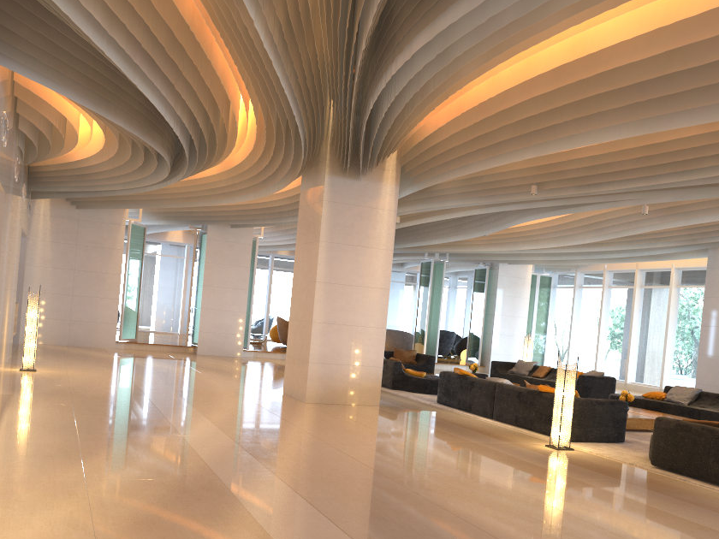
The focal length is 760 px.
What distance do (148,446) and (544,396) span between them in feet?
18.1

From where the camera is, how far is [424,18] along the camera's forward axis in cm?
588

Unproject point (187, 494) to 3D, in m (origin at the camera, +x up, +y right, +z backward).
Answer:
(-1.62, -1.25, -5.38)

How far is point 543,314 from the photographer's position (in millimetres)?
25221

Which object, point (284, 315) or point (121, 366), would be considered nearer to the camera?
point (121, 366)

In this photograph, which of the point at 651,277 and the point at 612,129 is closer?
the point at 612,129

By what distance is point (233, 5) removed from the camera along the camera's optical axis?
244 inches

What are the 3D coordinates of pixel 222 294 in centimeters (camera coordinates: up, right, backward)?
(-70, -374, -2078)

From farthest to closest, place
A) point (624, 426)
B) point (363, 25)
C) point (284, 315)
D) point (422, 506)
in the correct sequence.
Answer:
point (284, 315) > point (624, 426) > point (363, 25) > point (422, 506)

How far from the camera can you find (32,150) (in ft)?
46.2

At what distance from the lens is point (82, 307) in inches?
776

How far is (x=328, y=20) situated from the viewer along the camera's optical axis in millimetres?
7128

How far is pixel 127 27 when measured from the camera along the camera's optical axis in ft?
22.1

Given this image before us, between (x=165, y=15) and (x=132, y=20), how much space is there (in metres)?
0.29

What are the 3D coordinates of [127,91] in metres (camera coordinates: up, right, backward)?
(2.13, -2.78, -9.39)

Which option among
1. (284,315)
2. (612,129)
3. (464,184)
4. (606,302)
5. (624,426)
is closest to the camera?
(612,129)

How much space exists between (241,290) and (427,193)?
339 inches

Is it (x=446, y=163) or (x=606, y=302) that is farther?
(x=606, y=302)

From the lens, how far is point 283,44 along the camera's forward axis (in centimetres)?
689

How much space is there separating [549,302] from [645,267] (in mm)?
4397

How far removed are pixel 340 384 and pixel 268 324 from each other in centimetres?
1739

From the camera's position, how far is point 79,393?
10435 mm

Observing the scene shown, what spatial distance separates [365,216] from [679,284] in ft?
39.7
